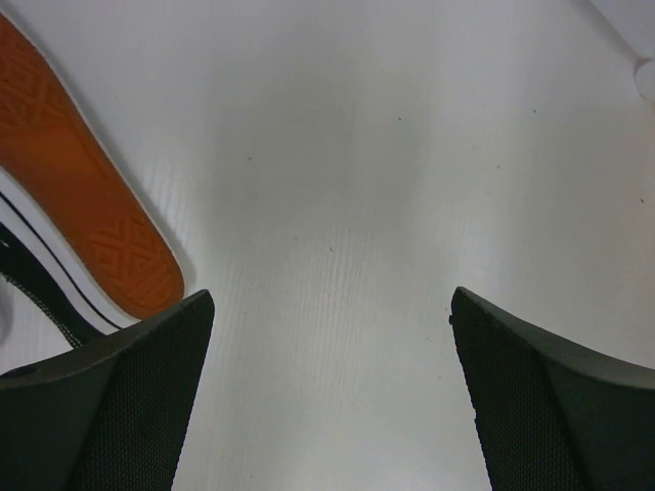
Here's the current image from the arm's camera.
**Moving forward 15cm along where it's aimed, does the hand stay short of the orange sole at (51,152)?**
Nope.

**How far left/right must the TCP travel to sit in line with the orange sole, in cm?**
Left: 14.7cm.

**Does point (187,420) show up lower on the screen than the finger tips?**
Yep.

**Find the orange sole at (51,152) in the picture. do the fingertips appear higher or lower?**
Lower.

